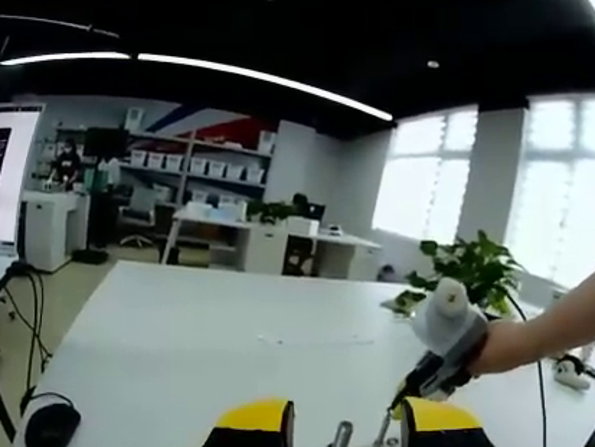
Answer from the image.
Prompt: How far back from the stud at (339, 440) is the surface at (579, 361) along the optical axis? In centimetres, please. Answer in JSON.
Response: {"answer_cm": 23.5}

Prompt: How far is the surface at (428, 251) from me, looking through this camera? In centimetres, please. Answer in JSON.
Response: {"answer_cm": 103.5}

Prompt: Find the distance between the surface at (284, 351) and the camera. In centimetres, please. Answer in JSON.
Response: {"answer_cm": 62.2}

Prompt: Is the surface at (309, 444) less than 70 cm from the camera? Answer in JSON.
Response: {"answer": true}

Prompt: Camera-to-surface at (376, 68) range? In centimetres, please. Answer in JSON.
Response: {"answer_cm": 355.5}

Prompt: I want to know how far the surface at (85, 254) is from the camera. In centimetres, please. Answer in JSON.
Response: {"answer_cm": 326.6}

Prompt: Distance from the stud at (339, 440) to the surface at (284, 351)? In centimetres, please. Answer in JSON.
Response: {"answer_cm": 32.6}

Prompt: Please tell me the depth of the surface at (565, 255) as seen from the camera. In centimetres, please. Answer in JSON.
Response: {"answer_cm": 181.2}

